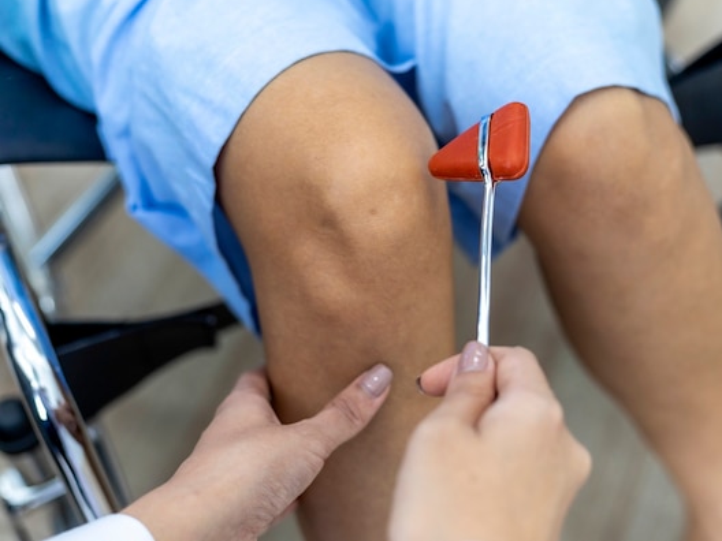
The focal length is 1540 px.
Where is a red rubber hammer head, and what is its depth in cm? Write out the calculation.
Location: (498, 149)
Edges: (431, 174), (528, 129)
Span in the image = sqrt((528 - 431)^2 + (174 - 129)^2) = 107 px
Actual span: about 5.8 cm
Distance from the camera = focal length * actual span / span in the image = 1540 * 5.8 / 107 = 83.5 cm
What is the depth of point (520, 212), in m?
1.02
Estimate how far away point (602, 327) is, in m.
1.04
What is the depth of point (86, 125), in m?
1.05
